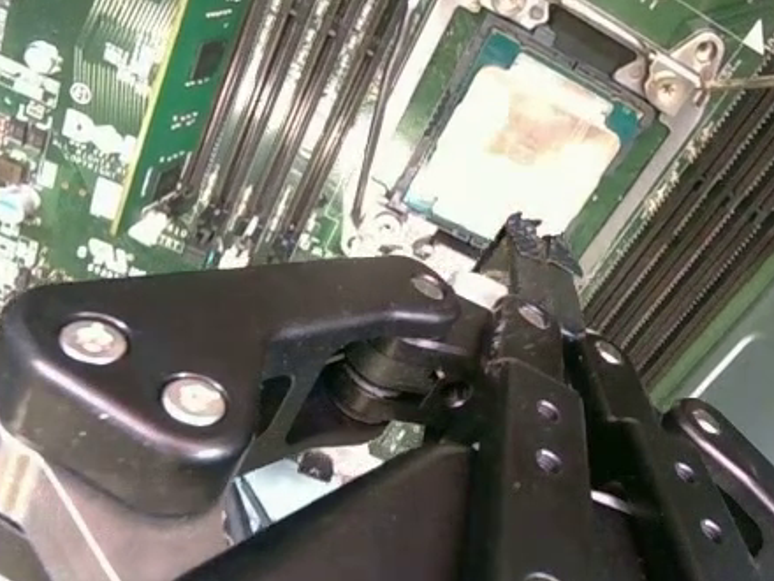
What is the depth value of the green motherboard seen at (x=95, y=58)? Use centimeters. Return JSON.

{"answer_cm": 17.8}

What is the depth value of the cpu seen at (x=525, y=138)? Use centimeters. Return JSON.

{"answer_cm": 18.2}

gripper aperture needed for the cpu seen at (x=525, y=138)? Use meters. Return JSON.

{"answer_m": 0.043}

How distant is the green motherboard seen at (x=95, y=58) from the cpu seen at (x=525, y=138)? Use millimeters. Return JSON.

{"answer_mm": 112}

